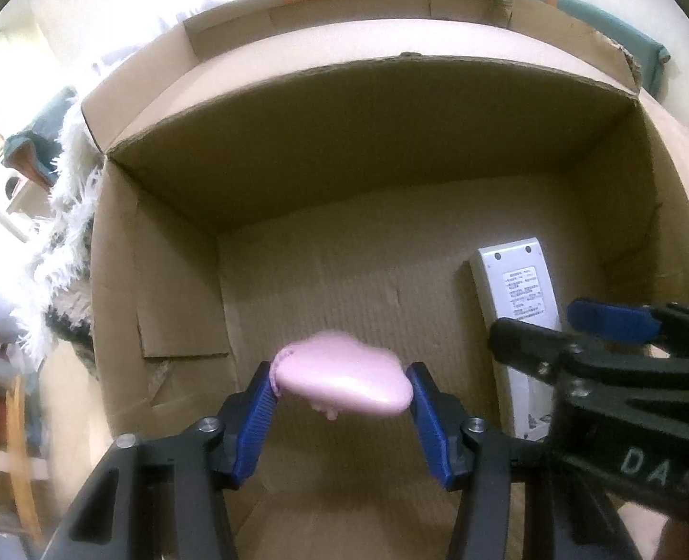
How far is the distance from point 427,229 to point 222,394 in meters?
0.15

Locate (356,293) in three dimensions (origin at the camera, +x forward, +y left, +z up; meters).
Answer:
(0.171, -0.007, -0.008)

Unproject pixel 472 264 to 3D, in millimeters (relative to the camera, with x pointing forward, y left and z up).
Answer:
(163, -76, 10)

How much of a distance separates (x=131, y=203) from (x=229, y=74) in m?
0.07

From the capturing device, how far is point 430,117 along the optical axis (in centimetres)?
11.2

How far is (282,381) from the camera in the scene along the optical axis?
0.10 metres

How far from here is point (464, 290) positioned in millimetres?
166

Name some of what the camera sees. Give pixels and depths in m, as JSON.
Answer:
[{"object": "remote", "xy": [517, 290], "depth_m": 0.144}, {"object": "open cardboard box", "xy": [393, 157], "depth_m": 0.142}]

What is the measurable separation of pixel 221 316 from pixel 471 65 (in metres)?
0.18

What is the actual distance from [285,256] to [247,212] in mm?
36

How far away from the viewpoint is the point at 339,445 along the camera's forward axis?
0.15 metres

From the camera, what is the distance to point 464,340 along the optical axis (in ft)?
0.53

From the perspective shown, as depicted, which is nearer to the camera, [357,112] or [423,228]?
[357,112]

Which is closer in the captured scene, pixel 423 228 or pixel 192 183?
pixel 192 183

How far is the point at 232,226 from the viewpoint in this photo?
17.8cm

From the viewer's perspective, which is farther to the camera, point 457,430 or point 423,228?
point 423,228

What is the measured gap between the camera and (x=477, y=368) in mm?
155

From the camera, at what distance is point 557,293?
16.0 centimetres
